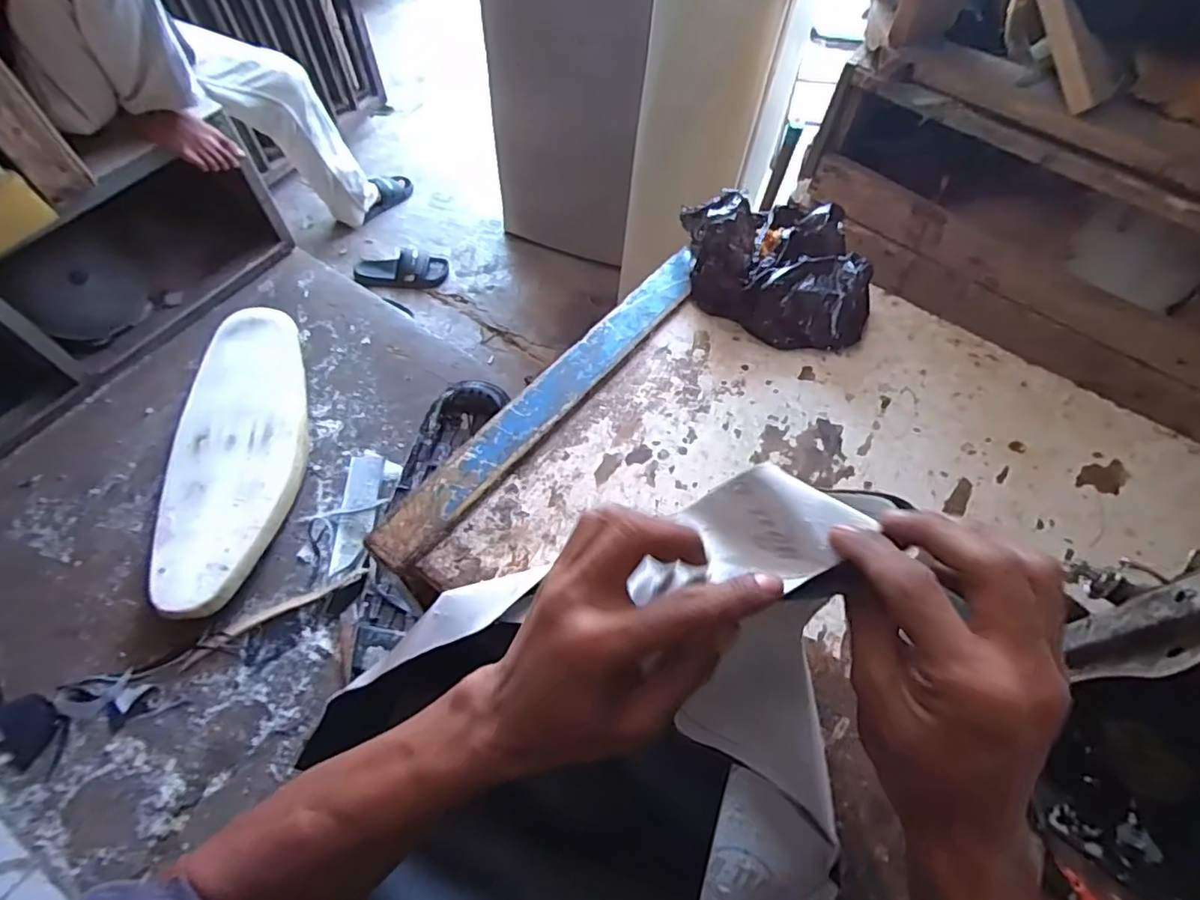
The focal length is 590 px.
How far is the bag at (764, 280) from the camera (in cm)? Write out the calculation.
Edge pixels: (690, 274), (872, 274)
Actual size ≈ 20.0 cm
Size in the image = 872 - 690 = 182 px
Depth = focal length × actual size / size in the image = 590 × 20.0 / 182 = 64.8 cm
